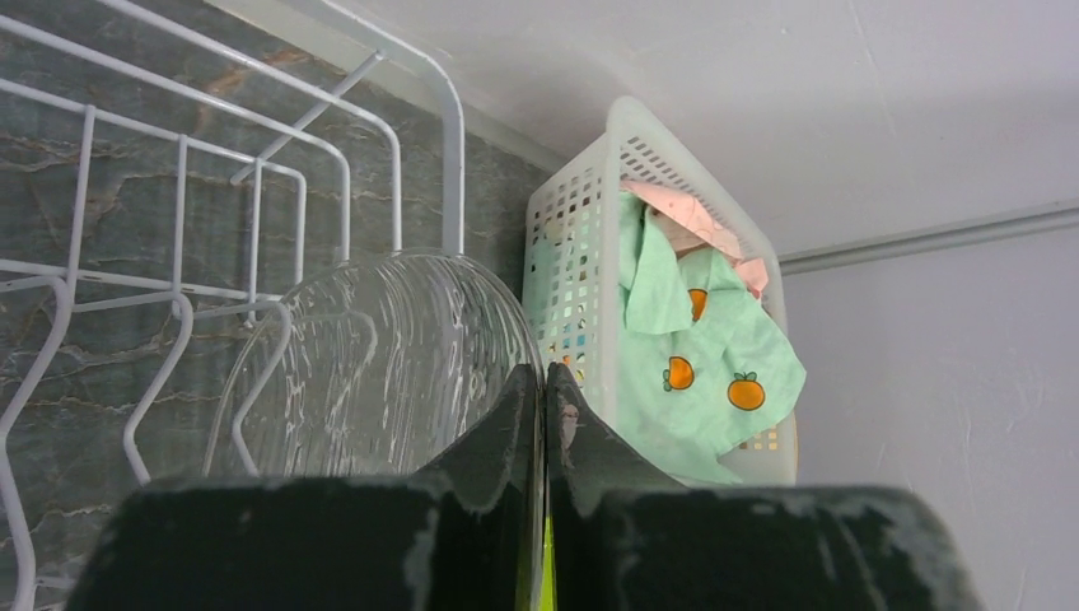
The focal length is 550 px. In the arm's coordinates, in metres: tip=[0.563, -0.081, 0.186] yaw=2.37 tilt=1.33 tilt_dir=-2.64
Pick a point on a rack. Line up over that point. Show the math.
Rack: at (57, 279)
Where the gripper would land: (466, 387)
Offset right in the picture ≈ -0.082 m
Offset up in the picture ≈ 0.044 m
Picture right, in the arm's axes = (cos(yaw), sin(yaw)) = (cos(2.37), sin(2.37)) = (-0.717, 0.697)
Picture up, in the arm's axes = (-sin(yaw), cos(yaw)) = (-0.697, -0.717)
Move = offset right * picture right + offset up * picture up = -0.082 * (-0.717, 0.697) + 0.044 * (-0.697, -0.717) = (0.028, -0.089) m
Target = tip + move = (0.563, -0.081) + (0.028, -0.089) = (0.591, -0.170) m
Length of the move = sqrt(0.028^2 + (-0.089)^2) = 0.093 m
Already lined up (within 0.02 m)? 0.093 >= 0.02, so no
